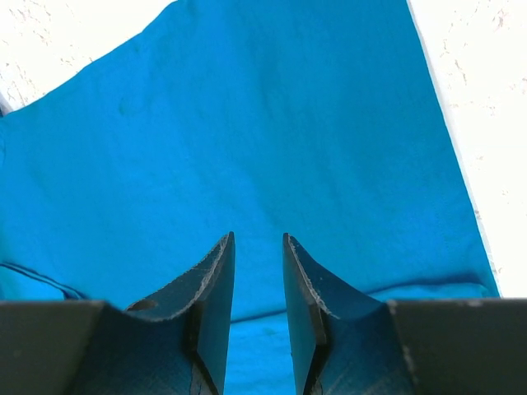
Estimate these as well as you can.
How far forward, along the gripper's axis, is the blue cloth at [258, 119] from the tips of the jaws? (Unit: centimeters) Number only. 12.1
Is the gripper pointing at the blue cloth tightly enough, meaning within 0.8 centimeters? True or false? false
